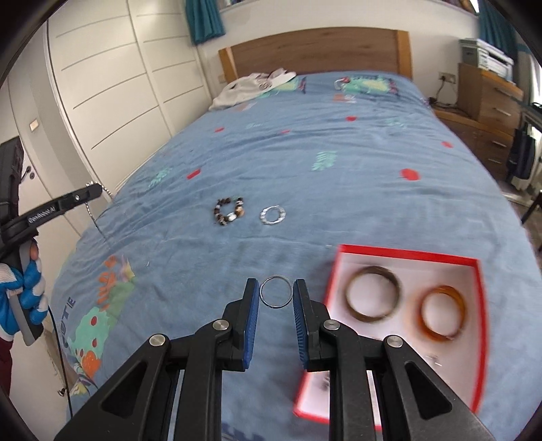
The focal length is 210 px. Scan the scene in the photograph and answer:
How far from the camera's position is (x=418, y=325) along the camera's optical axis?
0.616 feet

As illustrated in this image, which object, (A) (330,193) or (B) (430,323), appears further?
(A) (330,193)

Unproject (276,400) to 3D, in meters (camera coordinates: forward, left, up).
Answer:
(0.171, 0.000, -0.183)

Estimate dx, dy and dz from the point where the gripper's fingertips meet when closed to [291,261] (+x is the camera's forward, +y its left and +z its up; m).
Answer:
(0.158, -0.020, -0.005)

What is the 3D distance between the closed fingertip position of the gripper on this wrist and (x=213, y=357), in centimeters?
7.6

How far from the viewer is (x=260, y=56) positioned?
1.27 meters

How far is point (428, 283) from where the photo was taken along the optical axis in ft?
0.71

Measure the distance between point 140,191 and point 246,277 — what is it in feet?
1.82

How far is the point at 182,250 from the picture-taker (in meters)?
0.35

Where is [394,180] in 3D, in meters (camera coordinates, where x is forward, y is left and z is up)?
(0.368, -0.242, 0.102)

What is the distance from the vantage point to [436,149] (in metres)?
0.44

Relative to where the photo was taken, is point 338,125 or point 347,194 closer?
point 347,194

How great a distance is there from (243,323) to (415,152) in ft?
1.90

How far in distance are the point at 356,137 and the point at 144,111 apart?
138.8 cm

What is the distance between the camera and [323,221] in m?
0.33

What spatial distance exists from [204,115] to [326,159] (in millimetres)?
1154

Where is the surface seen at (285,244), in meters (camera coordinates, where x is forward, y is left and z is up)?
(0.309, -0.014, -0.020)

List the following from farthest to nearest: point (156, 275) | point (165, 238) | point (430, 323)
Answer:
point (165, 238) → point (156, 275) → point (430, 323)

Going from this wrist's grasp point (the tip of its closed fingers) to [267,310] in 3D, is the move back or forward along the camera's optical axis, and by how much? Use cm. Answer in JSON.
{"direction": "forward", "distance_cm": 11.7}

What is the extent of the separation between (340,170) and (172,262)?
1.262 ft

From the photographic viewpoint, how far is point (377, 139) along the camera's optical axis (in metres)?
0.51

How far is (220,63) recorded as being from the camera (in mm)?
1427

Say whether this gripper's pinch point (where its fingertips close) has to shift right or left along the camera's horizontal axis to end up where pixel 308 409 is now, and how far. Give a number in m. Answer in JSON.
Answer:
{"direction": "right", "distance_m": 0.033}

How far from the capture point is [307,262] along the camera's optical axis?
0.28 meters

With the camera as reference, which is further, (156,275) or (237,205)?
(237,205)

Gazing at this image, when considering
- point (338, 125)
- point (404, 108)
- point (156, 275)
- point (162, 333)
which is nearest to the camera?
point (162, 333)

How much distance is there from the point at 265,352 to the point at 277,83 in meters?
1.42
